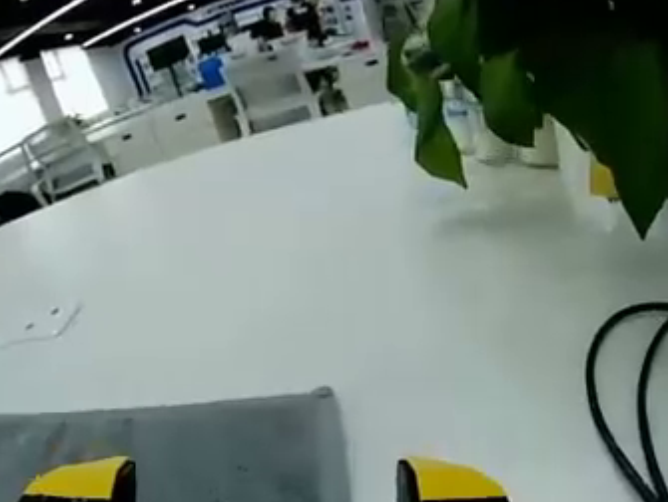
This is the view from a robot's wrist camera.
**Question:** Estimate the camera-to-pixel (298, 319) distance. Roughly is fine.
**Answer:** 0.3 metres

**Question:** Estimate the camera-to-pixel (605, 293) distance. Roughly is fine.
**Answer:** 0.2 metres

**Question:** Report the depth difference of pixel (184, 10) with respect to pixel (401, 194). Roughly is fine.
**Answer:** 4.7 metres

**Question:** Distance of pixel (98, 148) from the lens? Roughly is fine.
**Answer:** 2.5 metres

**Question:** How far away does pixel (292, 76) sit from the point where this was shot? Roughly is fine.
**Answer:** 2.4 metres

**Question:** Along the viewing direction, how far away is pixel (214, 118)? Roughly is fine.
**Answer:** 2.5 metres

